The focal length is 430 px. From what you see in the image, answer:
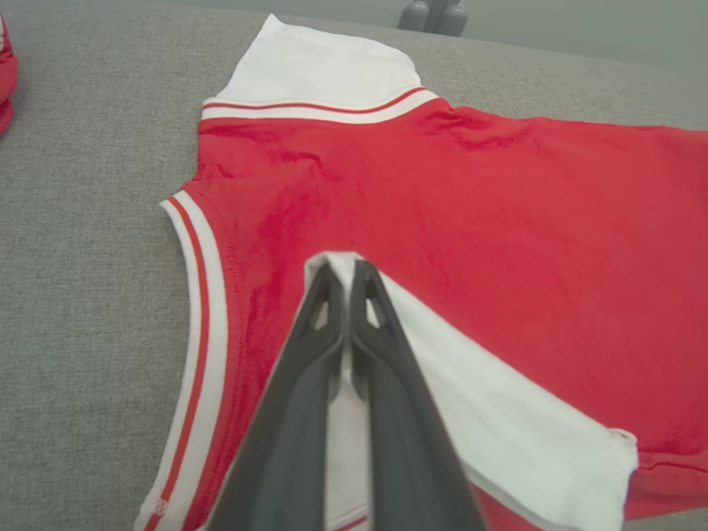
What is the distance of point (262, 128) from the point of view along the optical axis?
241 millimetres

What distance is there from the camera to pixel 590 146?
0.317 meters

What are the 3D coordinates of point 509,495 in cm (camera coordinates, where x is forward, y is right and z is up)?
(13.1, 4.7, -7.0)

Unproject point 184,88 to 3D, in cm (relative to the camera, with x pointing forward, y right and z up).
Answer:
(25.6, -10.7, 11.2)

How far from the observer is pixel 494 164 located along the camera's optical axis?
285mm

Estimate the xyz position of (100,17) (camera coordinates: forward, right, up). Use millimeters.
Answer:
(274, -177, 174)

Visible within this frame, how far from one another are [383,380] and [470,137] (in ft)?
0.814

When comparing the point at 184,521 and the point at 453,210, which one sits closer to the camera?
the point at 184,521

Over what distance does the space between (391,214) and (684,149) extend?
26.4cm

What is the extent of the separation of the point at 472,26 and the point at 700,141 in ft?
1.470

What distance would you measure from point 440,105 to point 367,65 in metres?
0.063

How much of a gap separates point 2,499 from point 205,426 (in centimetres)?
8.0

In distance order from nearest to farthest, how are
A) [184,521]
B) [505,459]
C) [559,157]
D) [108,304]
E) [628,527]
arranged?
[505,459]
[184,521]
[108,304]
[628,527]
[559,157]

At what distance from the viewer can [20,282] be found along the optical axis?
7.11 inches

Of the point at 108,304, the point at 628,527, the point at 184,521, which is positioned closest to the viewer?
the point at 184,521

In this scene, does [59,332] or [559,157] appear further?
[559,157]

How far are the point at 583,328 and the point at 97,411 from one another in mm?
249

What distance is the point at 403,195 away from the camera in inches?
9.92

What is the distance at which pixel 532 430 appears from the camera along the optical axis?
0.459 ft

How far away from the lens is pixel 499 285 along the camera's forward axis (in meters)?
0.241

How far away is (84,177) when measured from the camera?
0.210m

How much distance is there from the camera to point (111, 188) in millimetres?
211

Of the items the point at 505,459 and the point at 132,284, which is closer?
the point at 505,459
